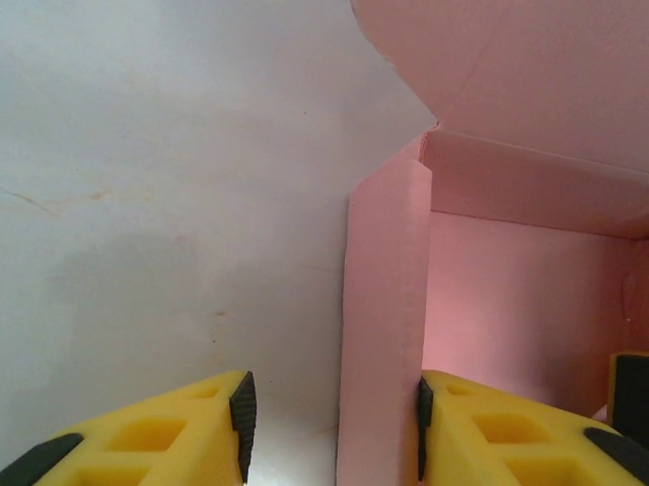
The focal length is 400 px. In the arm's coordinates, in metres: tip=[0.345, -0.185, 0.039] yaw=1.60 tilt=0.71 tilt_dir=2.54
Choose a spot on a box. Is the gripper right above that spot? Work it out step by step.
Box: pixel (497, 258)
Going straight down, the gripper lands at: (296, 373)
Error right in the picture ≈ 0.081 m
Error up in the picture ≈ 0.034 m
Picture right, in the arm's axes = (cos(yaw), sin(yaw)) = (cos(1.60), sin(1.60)) = (-0.029, 1.000)
Picture up, in the arm's axes = (-sin(yaw), cos(yaw)) = (-1.000, -0.029)
Move = error right × picture right + error up × picture up = 0.081 × (-0.029, 1.000) + 0.034 × (-1.000, -0.029) = (-0.036, 0.080) m
Goal = tip + move = (0.345, -0.185) + (-0.036, 0.080) = (0.309, -0.105) m
Distance to move = √((-0.036)² + 0.080²) = 0.088 m
Lined up (within 0.02 m)? 0.088 ≥ 0.02, so no
